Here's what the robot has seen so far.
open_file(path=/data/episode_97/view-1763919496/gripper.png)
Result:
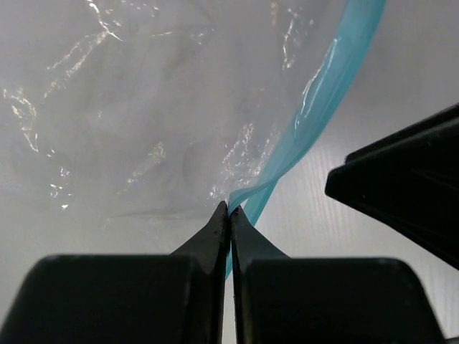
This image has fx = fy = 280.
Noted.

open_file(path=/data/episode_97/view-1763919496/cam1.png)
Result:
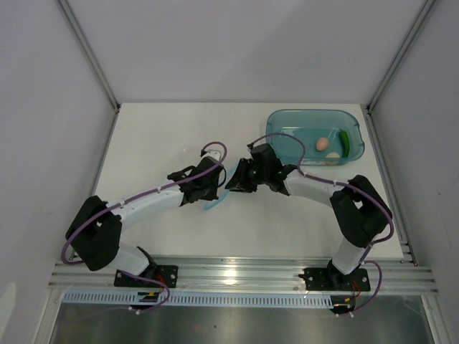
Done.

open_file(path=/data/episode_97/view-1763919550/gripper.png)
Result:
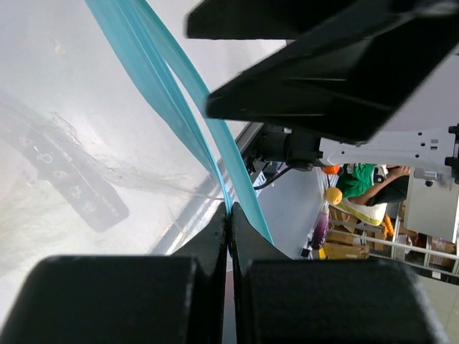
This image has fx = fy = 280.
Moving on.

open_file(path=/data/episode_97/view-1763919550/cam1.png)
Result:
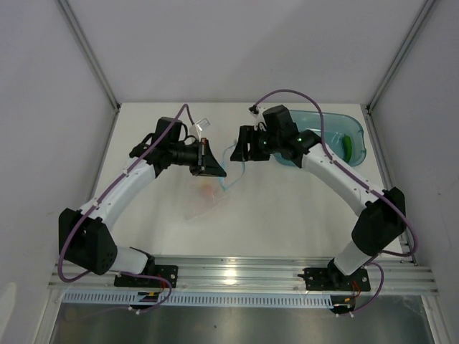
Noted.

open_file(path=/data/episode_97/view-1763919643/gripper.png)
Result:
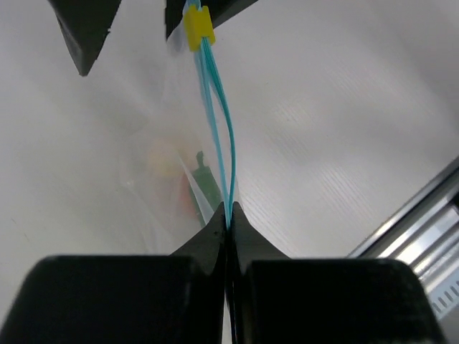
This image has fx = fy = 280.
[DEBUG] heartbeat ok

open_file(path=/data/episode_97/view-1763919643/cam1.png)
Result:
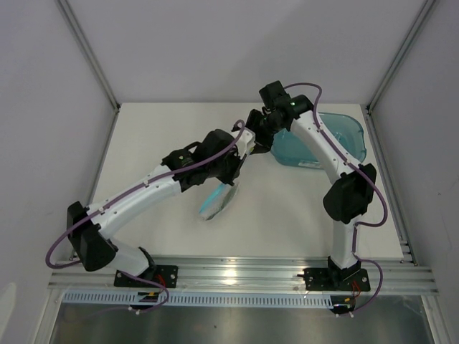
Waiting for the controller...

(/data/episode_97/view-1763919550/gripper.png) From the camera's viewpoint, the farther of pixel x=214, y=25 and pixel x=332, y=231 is pixel x=332, y=231.
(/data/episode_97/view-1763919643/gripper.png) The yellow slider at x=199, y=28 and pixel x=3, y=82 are 344 mm apart.
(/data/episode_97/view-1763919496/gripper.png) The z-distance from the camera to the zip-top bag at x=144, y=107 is 200 mm.
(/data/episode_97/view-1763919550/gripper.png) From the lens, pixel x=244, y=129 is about 562 mm away.
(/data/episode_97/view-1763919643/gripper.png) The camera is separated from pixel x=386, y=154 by 366 mm.
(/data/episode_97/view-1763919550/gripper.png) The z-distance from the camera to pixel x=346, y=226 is 4146 mm.
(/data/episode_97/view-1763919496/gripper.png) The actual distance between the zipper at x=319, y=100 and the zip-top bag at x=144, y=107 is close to 127 mm.
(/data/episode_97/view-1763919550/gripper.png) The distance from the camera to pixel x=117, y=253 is 349 mm.
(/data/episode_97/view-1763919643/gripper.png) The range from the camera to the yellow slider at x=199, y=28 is 113 mm.
